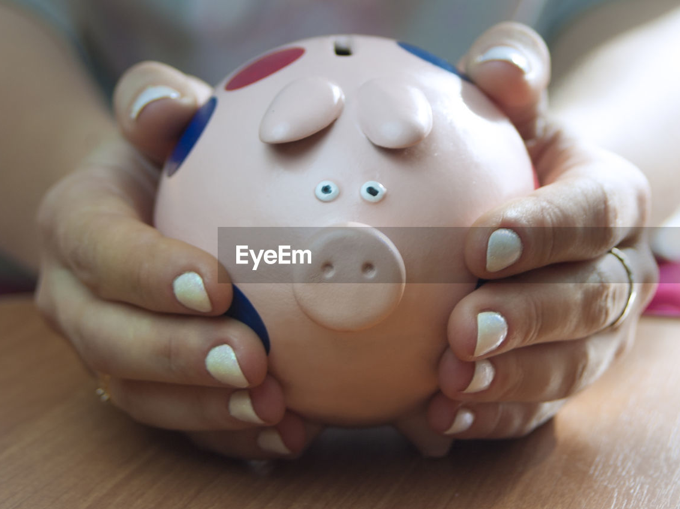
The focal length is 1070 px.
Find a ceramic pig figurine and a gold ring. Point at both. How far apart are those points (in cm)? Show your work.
Ceramic pig figurine: pixel (345, 210), depth ≈ 26.1 cm
Gold ring: pixel (631, 287), depth ≈ 29.9 cm
Difference in the image plane ≈ 8.3 cm
Depth difference = 29.9 - 26.1 = 3.8 cm
Distance = sqrt(difference in the image plane^2 + depth difference^2) = sqrt(8.3^2 + 3.8^2) = 9.1 cm
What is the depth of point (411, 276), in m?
0.261
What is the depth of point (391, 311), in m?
0.257
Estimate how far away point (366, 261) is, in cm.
25.2
